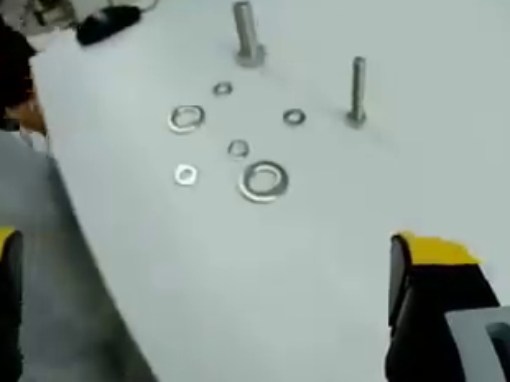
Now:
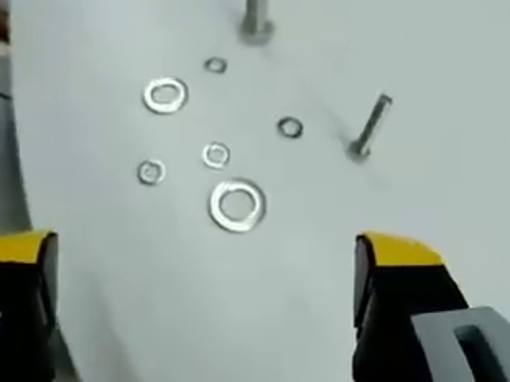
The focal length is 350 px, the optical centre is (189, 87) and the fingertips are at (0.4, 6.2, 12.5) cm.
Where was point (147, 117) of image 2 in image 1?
[173, 138]
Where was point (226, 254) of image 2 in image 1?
[258, 223]
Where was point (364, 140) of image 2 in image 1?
[356, 106]
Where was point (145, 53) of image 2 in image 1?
[161, 93]
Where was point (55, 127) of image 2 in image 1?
[95, 164]
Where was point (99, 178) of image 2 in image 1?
[141, 192]
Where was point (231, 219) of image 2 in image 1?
[259, 193]
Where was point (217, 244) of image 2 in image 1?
[250, 216]
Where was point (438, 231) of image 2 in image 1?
[446, 174]
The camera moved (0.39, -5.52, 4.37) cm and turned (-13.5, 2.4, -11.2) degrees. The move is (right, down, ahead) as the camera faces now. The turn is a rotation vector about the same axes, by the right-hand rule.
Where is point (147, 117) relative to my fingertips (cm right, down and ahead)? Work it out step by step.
Match in image 1: (173, 138)
Lens distortion: small
With the camera's turn undone = (173, 138) rotated by (13.5, -2.4, 11.2) degrees = (157, 50)
Parallax in y = 50 − 117 = -67 px
Pixels from centre = 50 − 87 = -37 px
Depth = (focal length × move down − pixels from centre × move ahead) / parallax = (350 × (-5.52) − (-37) × 4.37) / (-67) = (-1932 − (-161.69)) / (-67) = -1770.31 / (-67) = 26.4 cm
Right of the camera = (x − centre x) × depth / focal length = (147 − 189) × 26.4 / 350 = -3.2 cm
Down from the camera = (y − centre y) × depth / focal length = (117 − 87) × 26.4 / 350 = 2.3 cm
Offset = (right, down, depth) − fingertips = (-3.2, 2.3, 26.4) − (0.4, 6.2, 12.5) = (-3.6, -3.9, 13.9) cm
Would the fingertips close on that exact spot? no
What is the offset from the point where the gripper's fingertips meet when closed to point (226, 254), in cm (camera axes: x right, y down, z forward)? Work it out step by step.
Match in image 1: (258, 223)
Lens distortion: large, but it mostly cancels out here
With the camera's turn undone = (258, 223) rotated by (13.5, -2.4, 11.2) degrees = (221, 143)
Parallax in y = 143 − 254 = -111 px
Pixels from centre = 143 − 87 = 56 px
Depth = (focal length × move down − pixels from centre × move ahead) / parallax = (350 × (-5.52) − 56 × 4.37) / (-111) = (-1932 − 244.72) / (-111) = -2176.72 / (-111) = 19.6 cm
Right of the camera ≈ 2.2 cm
Down from the camera ≈ 10.2 cm
Offset = (right, down, depth) − fingertips = (2.2, 10.2, 19.6) − (0.4, 6.2, 12.5) = (1.8, 4.0, 7.1) cm
Would the fingertips close on that exact spot? no
